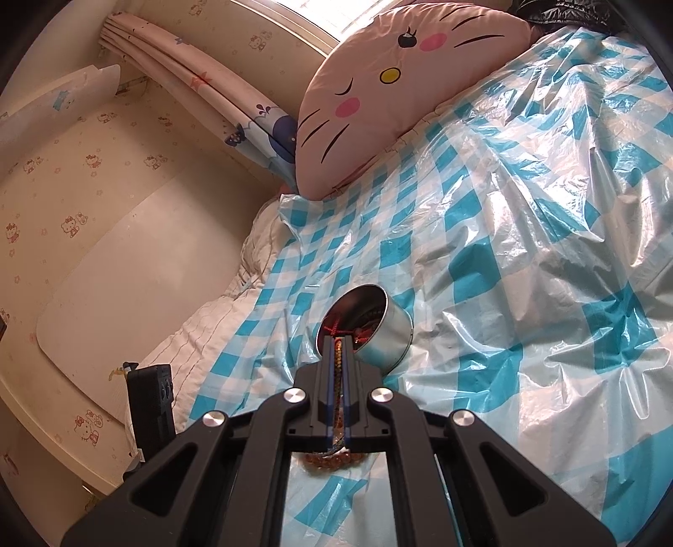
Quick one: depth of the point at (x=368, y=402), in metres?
Close to 0.079 metres.
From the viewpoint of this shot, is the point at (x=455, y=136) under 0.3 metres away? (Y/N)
N.
